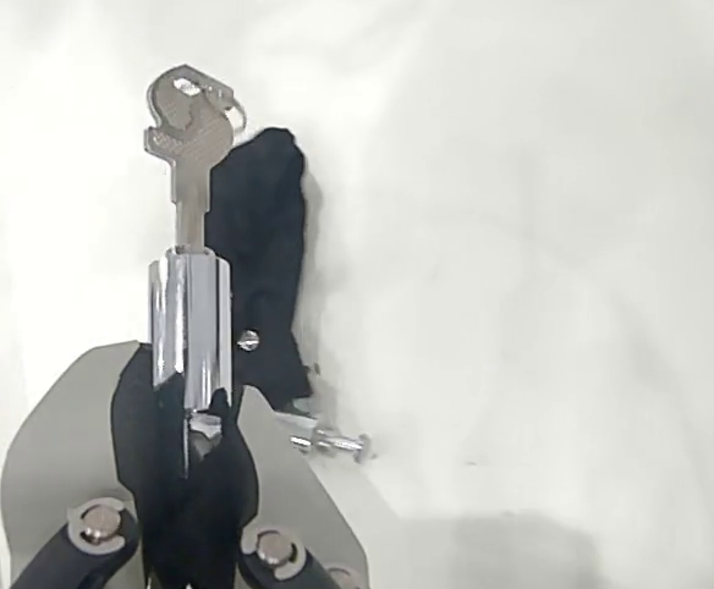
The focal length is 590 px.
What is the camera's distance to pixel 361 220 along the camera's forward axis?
0.804ft

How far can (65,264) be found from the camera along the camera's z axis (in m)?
0.287

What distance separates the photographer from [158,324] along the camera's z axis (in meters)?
0.123

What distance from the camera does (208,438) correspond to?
0.111 meters

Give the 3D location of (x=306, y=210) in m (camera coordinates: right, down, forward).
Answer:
(-0.021, -0.034, 0.254)

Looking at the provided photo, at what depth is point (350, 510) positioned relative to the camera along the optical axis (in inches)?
7.92

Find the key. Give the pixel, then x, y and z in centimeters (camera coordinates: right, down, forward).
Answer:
(182, 135), at (-4.1, -3.9, 14.3)

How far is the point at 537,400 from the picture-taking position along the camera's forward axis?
0.201 m

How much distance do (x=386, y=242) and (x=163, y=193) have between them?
11.6cm

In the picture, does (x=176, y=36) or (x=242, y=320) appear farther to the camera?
(x=176, y=36)

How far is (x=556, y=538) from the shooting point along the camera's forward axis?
0.183m

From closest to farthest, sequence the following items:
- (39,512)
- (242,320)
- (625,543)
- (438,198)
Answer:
(39,512), (625,543), (242,320), (438,198)

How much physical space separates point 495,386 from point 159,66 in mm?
238

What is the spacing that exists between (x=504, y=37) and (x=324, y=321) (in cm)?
12.7

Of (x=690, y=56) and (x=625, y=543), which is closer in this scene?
(x=625, y=543)

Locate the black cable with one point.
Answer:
[267, 257]

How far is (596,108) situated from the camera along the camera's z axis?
235mm

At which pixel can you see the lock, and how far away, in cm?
(188, 315), 12.3 cm

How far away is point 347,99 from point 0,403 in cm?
22.1

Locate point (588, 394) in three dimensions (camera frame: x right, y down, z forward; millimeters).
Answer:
(69, 31, 198)
